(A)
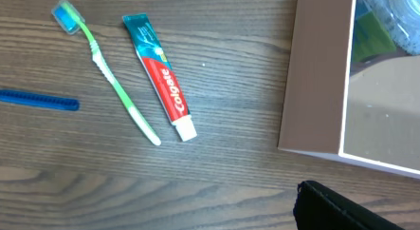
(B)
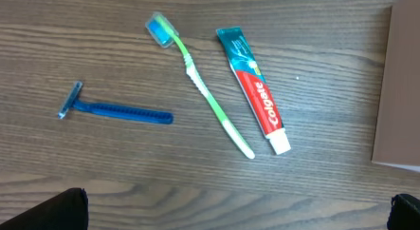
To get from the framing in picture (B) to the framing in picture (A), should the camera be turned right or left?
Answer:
right
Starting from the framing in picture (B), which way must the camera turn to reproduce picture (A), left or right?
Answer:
right
